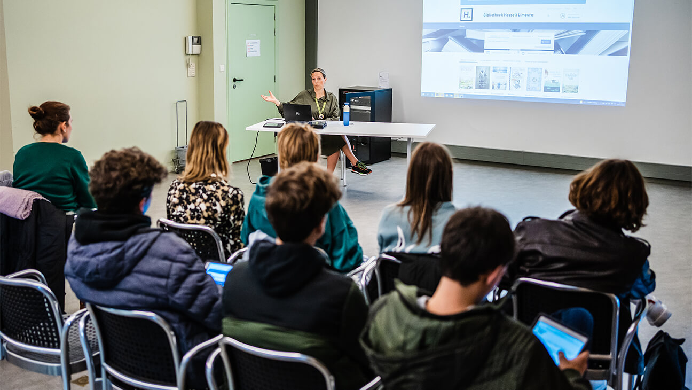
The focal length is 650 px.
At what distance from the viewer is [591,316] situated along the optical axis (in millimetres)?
2328

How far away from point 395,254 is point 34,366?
4.61 feet

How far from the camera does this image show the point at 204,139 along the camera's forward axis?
318 centimetres

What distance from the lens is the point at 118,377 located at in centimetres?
219

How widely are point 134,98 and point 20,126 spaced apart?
144 centimetres

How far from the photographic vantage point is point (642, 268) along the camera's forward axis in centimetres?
243

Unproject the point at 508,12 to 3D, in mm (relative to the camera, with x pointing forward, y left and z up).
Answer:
(7844, -1965, 2211)

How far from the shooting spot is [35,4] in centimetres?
597

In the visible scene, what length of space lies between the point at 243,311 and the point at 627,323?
61.0 inches

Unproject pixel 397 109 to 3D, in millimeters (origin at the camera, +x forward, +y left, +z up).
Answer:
(8961, -714, 1187)

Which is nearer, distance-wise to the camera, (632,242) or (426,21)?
(632,242)

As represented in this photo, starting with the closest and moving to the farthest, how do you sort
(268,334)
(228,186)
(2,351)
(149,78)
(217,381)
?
(268,334) < (217,381) < (2,351) < (228,186) < (149,78)

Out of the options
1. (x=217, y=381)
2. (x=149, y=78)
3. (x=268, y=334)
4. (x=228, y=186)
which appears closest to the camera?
(x=268, y=334)

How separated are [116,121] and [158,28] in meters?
1.18

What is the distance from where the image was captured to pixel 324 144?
22.8 feet

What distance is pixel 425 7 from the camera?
8.44m

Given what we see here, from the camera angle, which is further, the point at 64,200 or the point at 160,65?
the point at 160,65

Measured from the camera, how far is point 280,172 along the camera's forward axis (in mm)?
2027

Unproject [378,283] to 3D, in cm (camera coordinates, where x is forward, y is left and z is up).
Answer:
(257, -13, -35)

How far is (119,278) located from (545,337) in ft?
4.29

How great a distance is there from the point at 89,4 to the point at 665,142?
6.40m

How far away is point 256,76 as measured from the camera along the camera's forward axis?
852 centimetres

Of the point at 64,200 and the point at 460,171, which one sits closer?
the point at 64,200
